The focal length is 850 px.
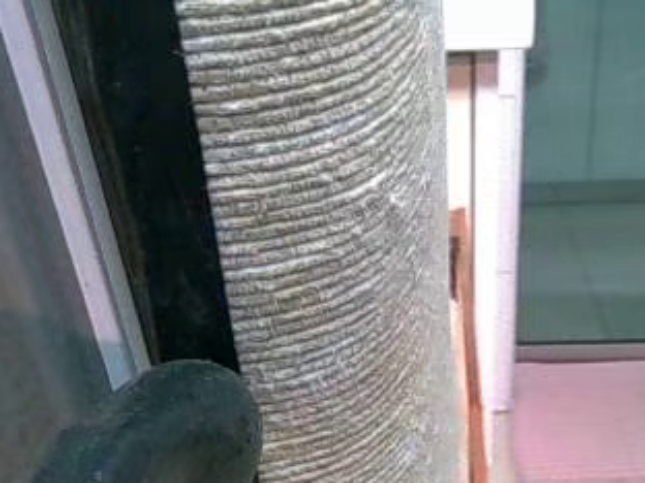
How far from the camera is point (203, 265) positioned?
100 millimetres

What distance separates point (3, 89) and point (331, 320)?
0.046 m

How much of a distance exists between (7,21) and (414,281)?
57 millimetres

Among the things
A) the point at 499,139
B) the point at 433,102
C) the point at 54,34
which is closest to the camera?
the point at 54,34

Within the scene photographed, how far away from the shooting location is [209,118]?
0.093 metres

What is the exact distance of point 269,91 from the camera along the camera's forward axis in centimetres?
9.4

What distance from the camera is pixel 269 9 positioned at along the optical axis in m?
0.091

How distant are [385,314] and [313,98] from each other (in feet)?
0.105

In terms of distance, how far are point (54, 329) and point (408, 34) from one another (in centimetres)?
6.1

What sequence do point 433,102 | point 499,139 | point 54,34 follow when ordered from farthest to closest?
1. point 499,139
2. point 433,102
3. point 54,34

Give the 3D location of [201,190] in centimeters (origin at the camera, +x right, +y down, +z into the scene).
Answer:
(-1.3, -0.5, 9.7)

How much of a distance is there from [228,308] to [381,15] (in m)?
0.038

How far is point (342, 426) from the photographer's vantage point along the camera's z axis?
115 mm

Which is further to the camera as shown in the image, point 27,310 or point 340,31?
point 27,310

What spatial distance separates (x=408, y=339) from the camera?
118 mm

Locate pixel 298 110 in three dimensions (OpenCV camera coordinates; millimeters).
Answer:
(-2, -14, 95)

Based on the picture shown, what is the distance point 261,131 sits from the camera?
0.095 metres

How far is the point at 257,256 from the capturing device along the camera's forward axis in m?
0.101

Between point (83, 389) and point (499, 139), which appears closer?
point (83, 389)

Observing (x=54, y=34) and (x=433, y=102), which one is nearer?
(x=54, y=34)

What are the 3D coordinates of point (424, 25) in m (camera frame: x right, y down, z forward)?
(0.013, -0.026, 0.106)

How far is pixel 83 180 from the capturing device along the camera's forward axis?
0.333 ft

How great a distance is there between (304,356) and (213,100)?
34 mm
